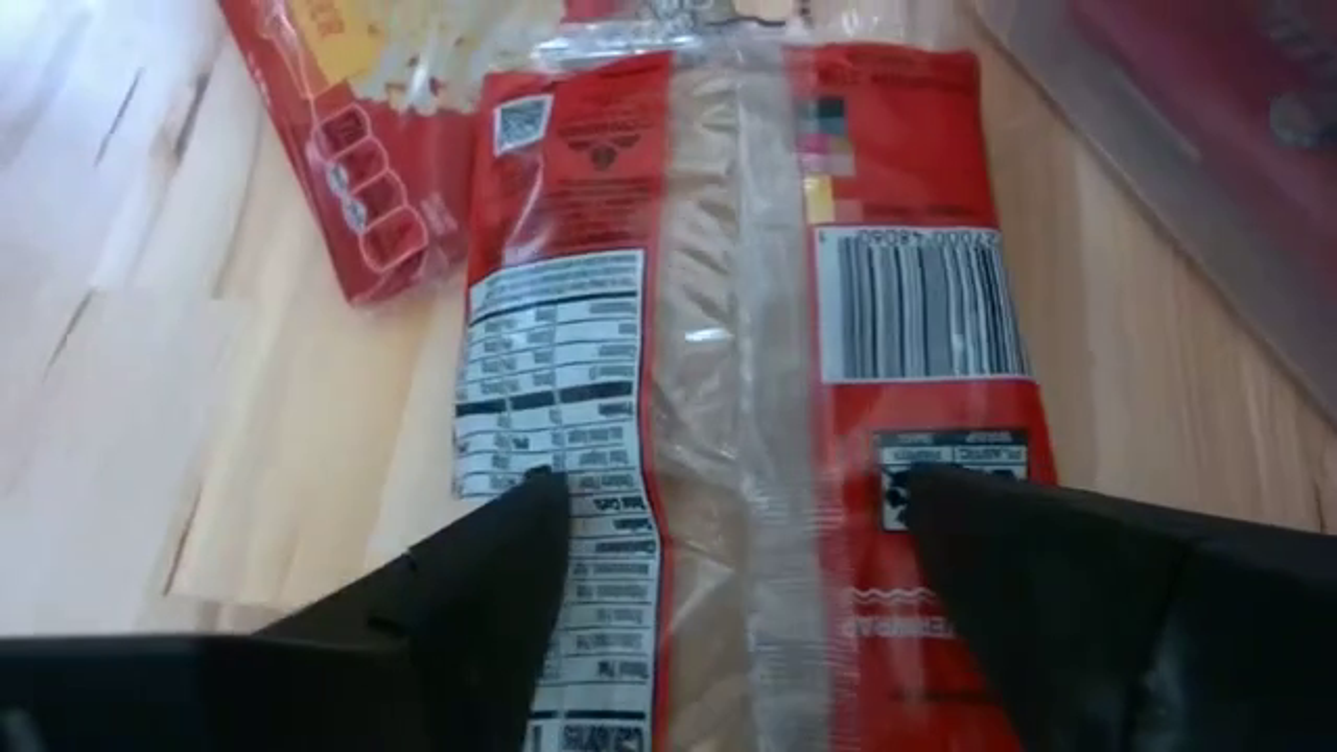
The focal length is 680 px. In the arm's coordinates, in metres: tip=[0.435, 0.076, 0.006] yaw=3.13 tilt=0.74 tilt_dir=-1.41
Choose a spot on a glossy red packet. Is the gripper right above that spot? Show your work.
Glossy red packet: at (744, 333)
Spot straight below the gripper: (736, 499)
Error right in the image ≈ 0.004 m
Error up in the image ≈ 0.027 m
Image right, in the arm's axes = (cos(yaw), sin(yaw)) = (cos(3.13), sin(3.13)) = (-1.000, 0.012)
Image up, in the arm's axes = (-sin(yaw), cos(yaw)) = (-0.012, -1.000)
Move = error right × image right + error up × image up = 0.004 × (-1.000, 0.012) + 0.027 × (-0.012, -1.000) = (-0.004, -0.027) m
New position = tip + move = (0.435, 0.076) + (-0.004, -0.027) = (0.431, 0.049) m
Length of the move = √((-0.004)² + (-0.027)²) = 0.027 m
Lined up (within 0.02 m)? 0.027 ≥ 0.02, so no
